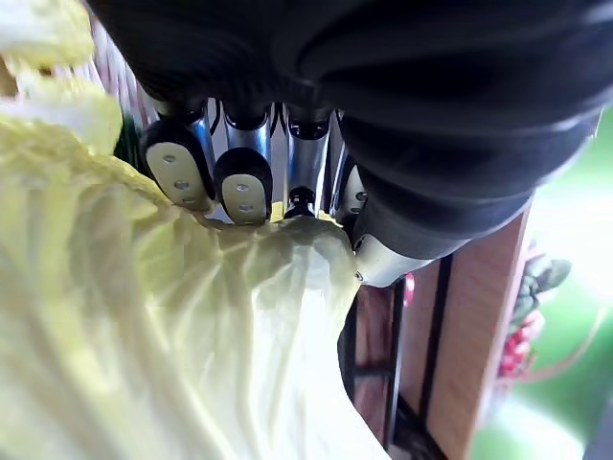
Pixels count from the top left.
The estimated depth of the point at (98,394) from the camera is 0.066 m.
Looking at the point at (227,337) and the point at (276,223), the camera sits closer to the point at (227,337).
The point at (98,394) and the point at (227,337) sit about 0.030 m from each other.
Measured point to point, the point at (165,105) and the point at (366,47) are 0.075 m apart.
